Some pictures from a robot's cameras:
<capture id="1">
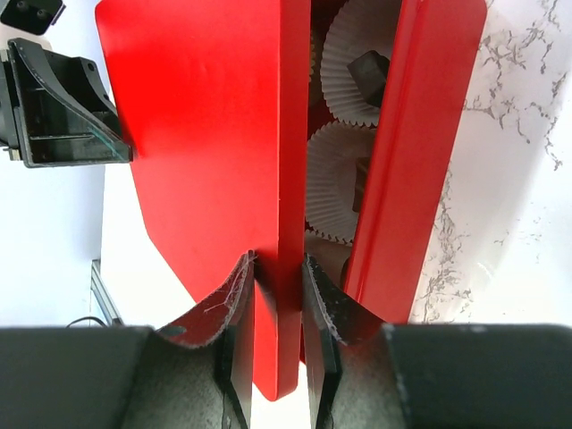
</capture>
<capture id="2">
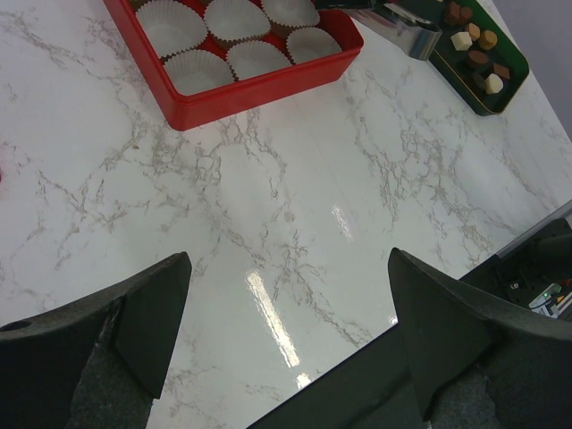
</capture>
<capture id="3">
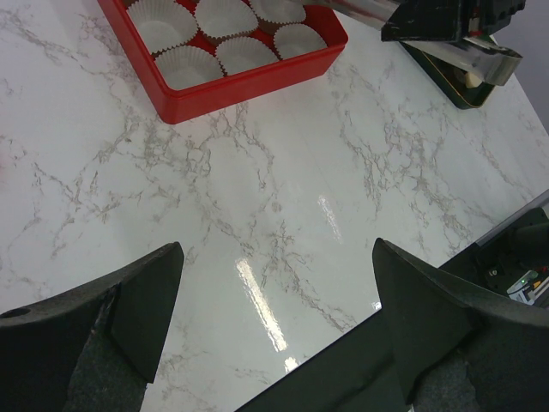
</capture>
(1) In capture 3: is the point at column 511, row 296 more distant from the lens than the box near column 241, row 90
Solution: yes
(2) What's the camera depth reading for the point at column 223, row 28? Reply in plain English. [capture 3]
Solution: I'd say 41.1 cm.
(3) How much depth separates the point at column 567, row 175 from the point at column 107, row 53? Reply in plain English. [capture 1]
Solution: That's about 14.2 cm.
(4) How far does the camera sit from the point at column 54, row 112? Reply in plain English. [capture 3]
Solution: Looks like 33.5 cm.
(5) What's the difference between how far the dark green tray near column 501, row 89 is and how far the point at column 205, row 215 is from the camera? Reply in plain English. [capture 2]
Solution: Just about 22.6 cm.
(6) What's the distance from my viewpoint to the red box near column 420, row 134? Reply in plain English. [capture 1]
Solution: Its depth is about 15.8 cm.
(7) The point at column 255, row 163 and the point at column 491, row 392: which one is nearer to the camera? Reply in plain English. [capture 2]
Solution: The point at column 491, row 392, by the look of it.
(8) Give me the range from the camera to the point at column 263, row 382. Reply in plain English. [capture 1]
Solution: I'd estimate 16.2 cm.
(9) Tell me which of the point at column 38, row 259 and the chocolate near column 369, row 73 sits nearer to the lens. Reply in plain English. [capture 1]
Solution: The chocolate near column 369, row 73 is closer to the camera.
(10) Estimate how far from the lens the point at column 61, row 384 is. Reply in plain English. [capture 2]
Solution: It's roughly 6.7 cm from the lens.
